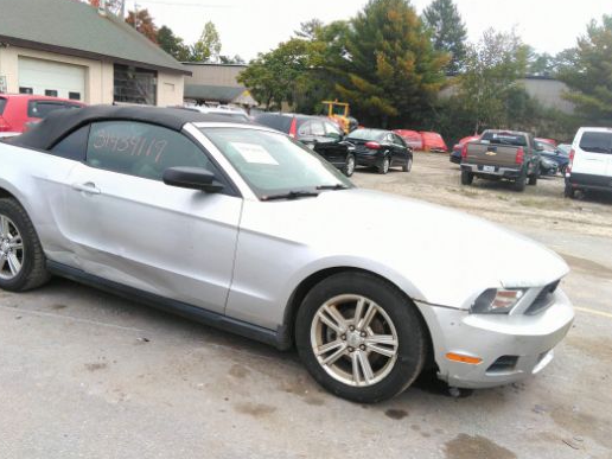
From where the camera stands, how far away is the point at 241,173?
3.69 meters

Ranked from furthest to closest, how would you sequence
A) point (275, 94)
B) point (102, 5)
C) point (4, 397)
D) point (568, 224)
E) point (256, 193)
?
point (275, 94) → point (102, 5) → point (568, 224) → point (256, 193) → point (4, 397)

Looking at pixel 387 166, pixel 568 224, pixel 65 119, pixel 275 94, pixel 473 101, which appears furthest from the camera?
pixel 275 94

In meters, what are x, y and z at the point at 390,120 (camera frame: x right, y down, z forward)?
(6.66, -8.58, 46.25)

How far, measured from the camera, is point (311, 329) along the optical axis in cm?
333

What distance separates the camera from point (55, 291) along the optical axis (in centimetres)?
471

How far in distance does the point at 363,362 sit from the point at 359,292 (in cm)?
41

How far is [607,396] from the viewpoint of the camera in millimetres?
3724

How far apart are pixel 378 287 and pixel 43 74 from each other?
2399 centimetres

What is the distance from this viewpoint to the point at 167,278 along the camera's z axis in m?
3.73

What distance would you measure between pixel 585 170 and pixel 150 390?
15.1 metres

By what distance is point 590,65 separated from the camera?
41.3 meters

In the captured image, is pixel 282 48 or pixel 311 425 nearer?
pixel 311 425

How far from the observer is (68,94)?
80.7 ft

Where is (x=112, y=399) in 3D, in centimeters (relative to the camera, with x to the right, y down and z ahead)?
(-106, 93, 311)

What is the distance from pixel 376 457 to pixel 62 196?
9.39 feet

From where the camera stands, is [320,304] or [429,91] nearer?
[320,304]

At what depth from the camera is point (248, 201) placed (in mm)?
3533

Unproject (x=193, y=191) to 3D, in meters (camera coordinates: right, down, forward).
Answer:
(-0.71, -0.24, 3.66)

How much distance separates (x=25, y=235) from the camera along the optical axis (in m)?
4.34

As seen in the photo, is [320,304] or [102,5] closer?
[320,304]

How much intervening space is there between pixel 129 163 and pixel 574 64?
45681 mm

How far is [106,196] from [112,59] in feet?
79.8
